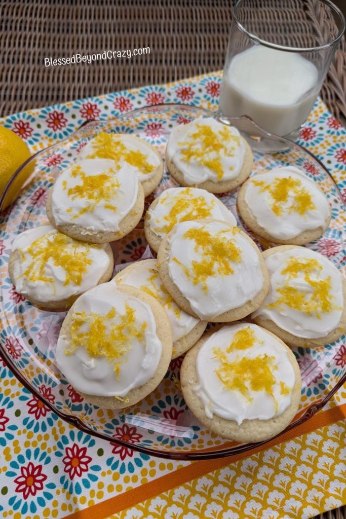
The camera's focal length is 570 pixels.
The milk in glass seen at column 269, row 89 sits 45.0 centimeters from the camera.
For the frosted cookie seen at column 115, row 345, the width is 7.1 centimeters.
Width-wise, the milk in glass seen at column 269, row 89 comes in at 7.4 centimeters.
